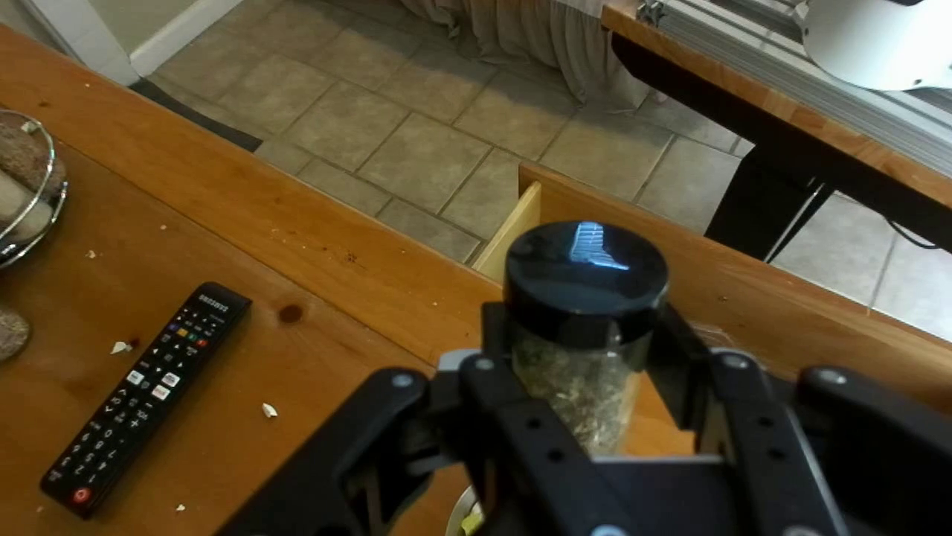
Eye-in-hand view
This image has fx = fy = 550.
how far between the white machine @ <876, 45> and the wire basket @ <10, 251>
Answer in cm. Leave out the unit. 83.6
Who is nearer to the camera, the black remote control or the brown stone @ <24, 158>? black remote control
